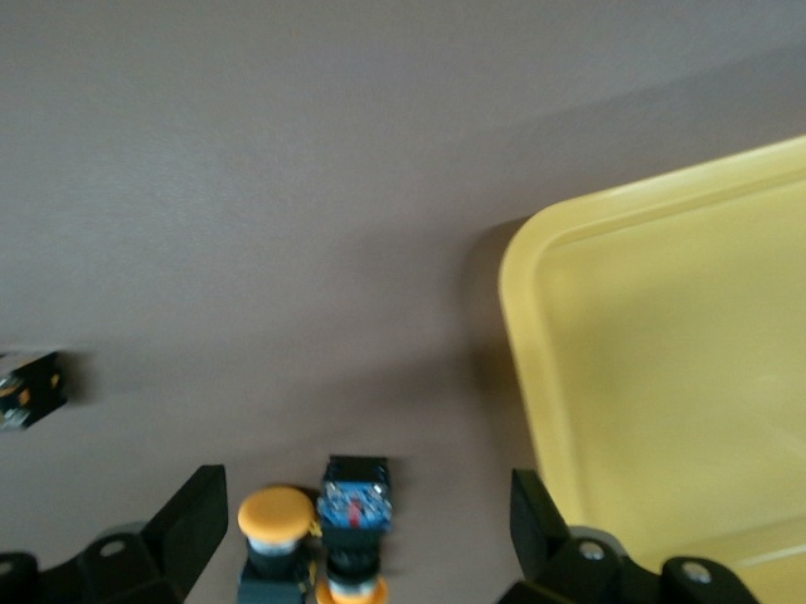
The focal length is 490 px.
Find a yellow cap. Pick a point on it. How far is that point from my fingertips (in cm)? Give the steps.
Where the fingertips would meet: at (374, 481), depth ≈ 16.4 cm
Yellow cap: at (275, 515), depth ≈ 25.4 cm
Forward = object depth - fingertip depth = 25.4 - 16.4 = 9.0 cm
Right of the fingertips ≈ -5.8 cm
Down from the fingertips ≈ 5.1 cm
Distance = √(forward² + right² + down²) = √(9.0² + (-5.8)² + 5.1²) = 11.9 cm
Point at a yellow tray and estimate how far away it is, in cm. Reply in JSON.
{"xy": [652, 295], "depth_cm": 25.6}
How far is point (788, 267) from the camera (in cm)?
25.5
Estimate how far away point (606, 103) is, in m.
0.239
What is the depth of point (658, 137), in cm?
24.3
